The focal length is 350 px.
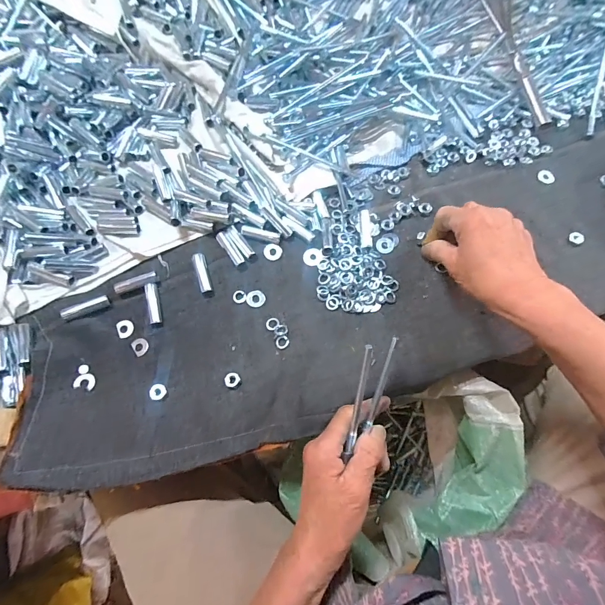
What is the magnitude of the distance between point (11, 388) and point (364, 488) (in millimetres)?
331

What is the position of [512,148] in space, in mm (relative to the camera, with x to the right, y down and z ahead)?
(257, -189, 428)

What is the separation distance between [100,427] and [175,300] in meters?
0.134

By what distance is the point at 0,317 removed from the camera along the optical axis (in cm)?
33.5

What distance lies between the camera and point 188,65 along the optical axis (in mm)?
456

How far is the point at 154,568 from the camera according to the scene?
329 millimetres

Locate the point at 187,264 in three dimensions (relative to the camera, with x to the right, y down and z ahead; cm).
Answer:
(-12.2, -4.1, 37.1)

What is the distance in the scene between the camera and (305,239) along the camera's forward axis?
1.250 feet

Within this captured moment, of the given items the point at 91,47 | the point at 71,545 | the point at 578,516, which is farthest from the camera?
the point at 71,545

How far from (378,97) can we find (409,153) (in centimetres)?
8.4

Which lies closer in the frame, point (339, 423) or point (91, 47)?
point (339, 423)

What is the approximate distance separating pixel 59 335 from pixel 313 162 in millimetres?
327

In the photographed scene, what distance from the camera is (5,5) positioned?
0.445 m

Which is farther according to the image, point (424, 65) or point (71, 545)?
point (71, 545)

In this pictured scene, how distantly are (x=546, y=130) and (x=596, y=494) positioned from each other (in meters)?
0.419

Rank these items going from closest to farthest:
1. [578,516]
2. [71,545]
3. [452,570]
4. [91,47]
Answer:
[452,570] → [578,516] → [91,47] → [71,545]

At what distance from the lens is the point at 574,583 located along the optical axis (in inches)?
7.65

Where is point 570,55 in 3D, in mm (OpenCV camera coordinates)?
(368, -340, 478)

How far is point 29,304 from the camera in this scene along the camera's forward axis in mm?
355

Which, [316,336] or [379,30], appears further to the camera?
[379,30]

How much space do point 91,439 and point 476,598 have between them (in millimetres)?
301

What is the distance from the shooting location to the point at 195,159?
1.353 ft

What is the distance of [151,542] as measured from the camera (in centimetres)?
33.3
